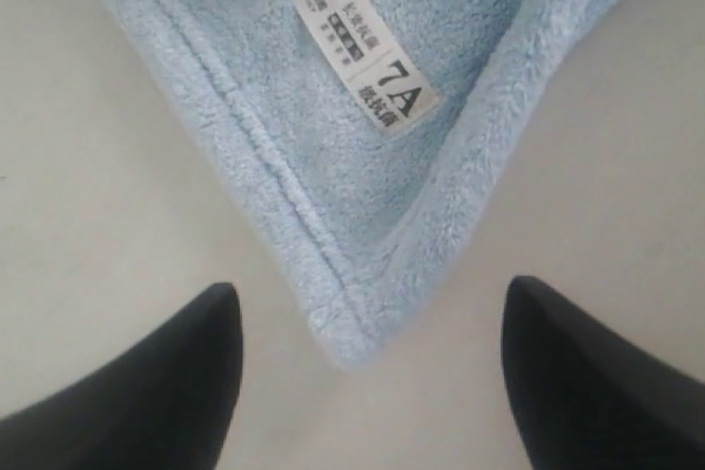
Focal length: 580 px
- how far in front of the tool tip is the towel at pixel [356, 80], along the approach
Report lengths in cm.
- 7.8 cm ahead.
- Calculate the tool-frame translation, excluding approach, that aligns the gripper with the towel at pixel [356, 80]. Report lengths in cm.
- To center the towel at pixel [356, 80] on the tool axis, the gripper moves 0.6 cm left and 4.2 cm up.
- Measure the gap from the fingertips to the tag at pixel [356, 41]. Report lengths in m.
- The fingertips are 0.098 m from the tag at pixel [356, 41].
